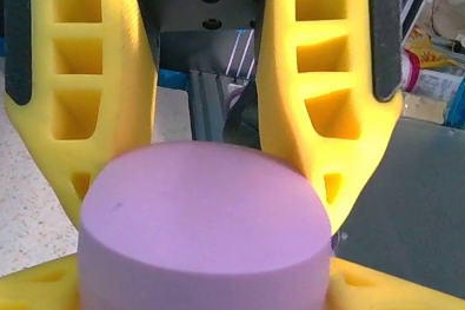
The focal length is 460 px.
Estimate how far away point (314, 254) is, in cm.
6.5
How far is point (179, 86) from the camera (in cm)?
72.8
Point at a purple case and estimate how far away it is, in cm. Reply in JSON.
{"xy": [204, 289], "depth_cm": 5.9}
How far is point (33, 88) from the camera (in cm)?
9.3
